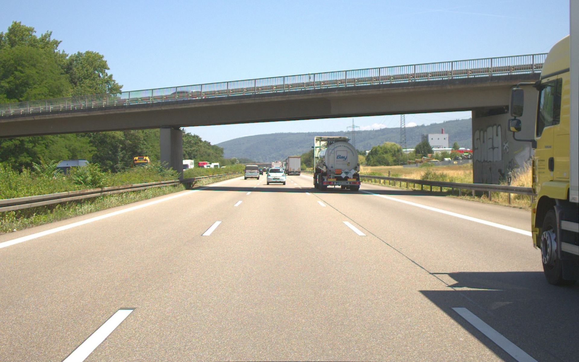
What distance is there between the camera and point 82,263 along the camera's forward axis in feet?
53.0

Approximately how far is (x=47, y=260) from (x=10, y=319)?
6517 millimetres

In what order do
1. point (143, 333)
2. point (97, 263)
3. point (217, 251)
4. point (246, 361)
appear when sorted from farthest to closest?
point (217, 251)
point (97, 263)
point (143, 333)
point (246, 361)

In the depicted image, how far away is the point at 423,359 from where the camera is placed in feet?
27.1

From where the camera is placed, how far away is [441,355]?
27.7 feet

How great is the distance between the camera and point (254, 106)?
7057cm

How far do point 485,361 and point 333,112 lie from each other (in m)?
58.2

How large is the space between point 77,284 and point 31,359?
5360mm

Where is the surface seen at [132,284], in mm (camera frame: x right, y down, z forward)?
(-2012, 1377, 13373)

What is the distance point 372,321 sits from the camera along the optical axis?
33.6 ft

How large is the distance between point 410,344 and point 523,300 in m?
3.45

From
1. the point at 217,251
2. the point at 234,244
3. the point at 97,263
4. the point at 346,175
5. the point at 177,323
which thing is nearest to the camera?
the point at 177,323

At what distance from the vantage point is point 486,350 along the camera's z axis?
8759mm

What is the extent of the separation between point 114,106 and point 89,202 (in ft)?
140

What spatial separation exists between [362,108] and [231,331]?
2181 inches

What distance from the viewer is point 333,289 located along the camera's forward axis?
1288 cm

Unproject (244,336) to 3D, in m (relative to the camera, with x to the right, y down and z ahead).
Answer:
(-0.39, 1.42, 9.31)

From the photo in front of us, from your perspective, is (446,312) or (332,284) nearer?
(446,312)

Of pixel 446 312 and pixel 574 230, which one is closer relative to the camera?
pixel 446 312

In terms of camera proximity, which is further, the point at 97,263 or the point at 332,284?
the point at 97,263

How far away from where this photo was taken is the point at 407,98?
6235cm

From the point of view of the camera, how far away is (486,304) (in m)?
11.5

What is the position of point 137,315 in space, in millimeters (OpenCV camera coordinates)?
(-1548, 1407, 10629)
